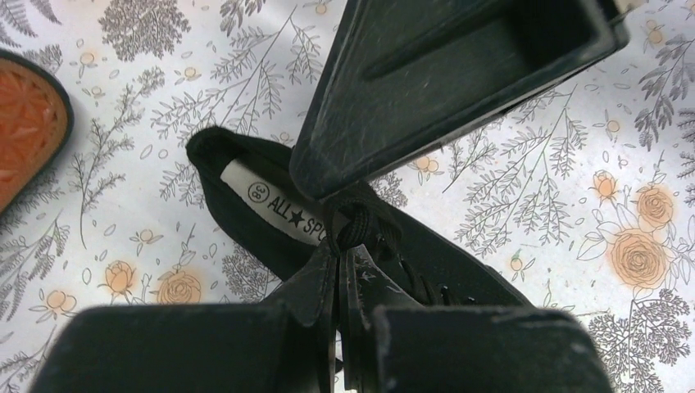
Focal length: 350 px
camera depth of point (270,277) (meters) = 0.23
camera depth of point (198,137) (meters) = 0.16
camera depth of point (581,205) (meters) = 0.25
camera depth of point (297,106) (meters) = 0.25
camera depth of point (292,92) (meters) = 0.25
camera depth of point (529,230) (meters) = 0.24
